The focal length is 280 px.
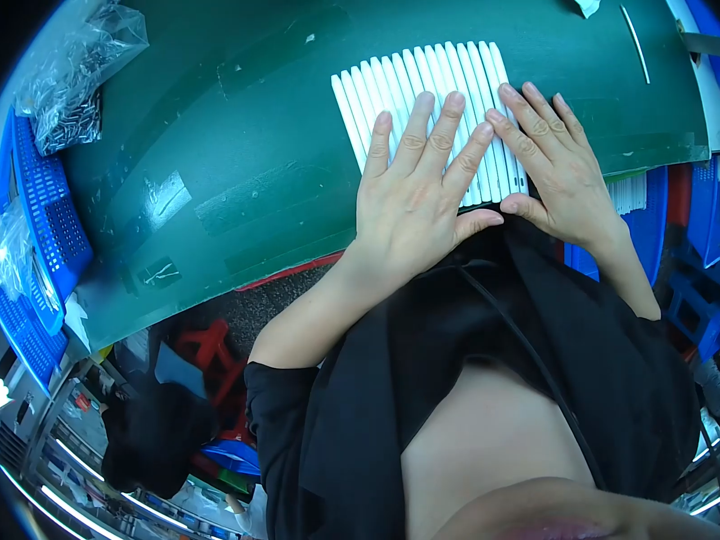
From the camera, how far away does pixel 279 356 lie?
288 mm

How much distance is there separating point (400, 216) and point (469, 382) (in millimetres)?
137

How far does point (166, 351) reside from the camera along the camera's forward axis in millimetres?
1152

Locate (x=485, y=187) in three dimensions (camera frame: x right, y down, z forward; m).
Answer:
(0.115, -0.078, 0.232)

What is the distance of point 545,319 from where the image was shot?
177 millimetres

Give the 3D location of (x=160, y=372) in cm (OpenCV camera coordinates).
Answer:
(-110.9, 53.5, 114.6)

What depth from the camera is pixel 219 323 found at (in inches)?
61.17

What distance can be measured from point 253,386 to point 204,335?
146.8 centimetres

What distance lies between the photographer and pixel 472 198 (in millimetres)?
238

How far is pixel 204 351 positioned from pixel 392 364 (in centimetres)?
152.7

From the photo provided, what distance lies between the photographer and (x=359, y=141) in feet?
0.74

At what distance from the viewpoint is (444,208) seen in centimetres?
21.9

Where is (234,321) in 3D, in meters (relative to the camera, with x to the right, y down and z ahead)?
(-0.714, 0.280, 1.432)

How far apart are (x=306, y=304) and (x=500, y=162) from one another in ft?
0.76

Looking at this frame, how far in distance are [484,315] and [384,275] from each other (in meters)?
0.09

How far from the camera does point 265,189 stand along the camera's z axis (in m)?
0.26

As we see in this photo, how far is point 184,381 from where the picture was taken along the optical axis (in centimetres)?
108.3

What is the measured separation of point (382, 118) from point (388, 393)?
0.21 m
